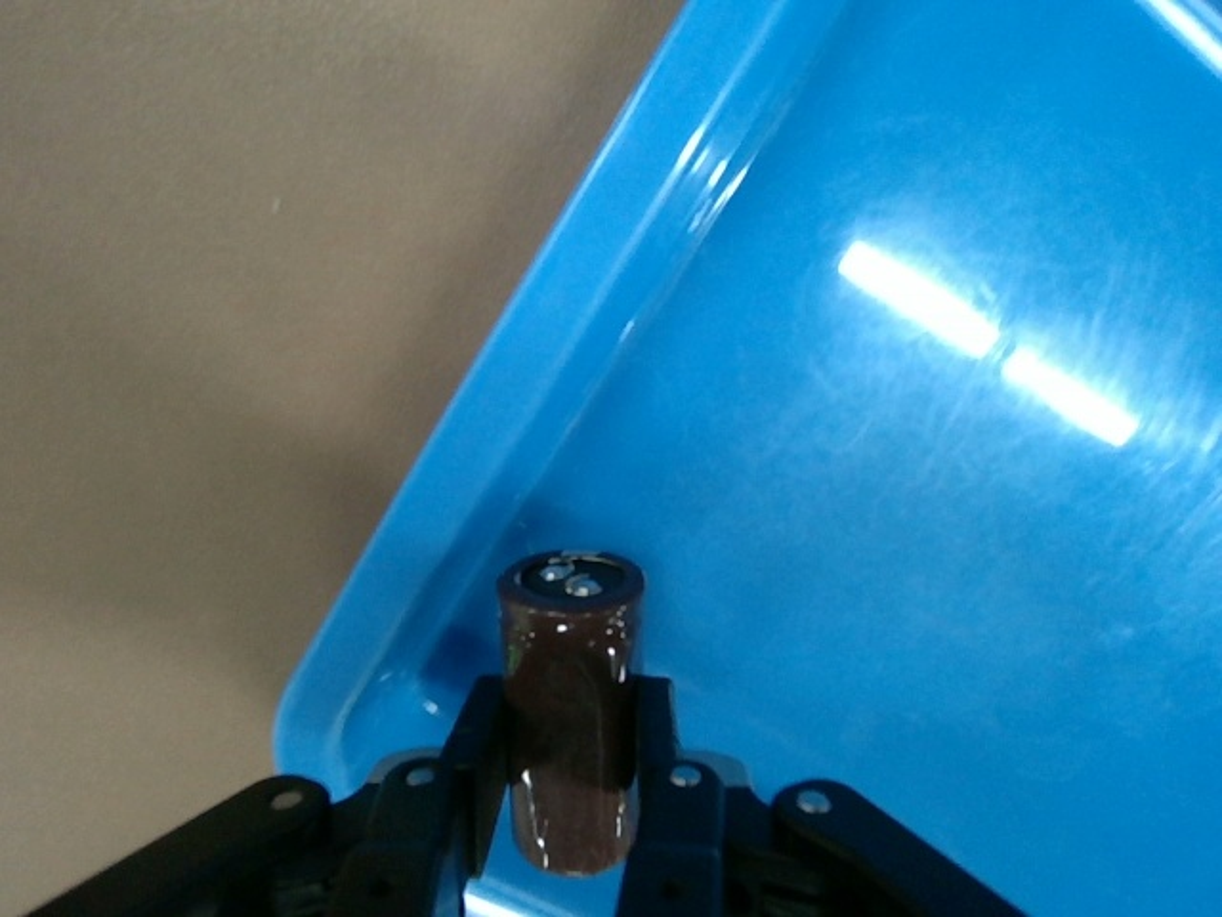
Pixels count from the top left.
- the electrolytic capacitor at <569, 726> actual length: 64 millimetres
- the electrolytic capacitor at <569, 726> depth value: 139 millimetres
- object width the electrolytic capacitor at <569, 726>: 24 millimetres
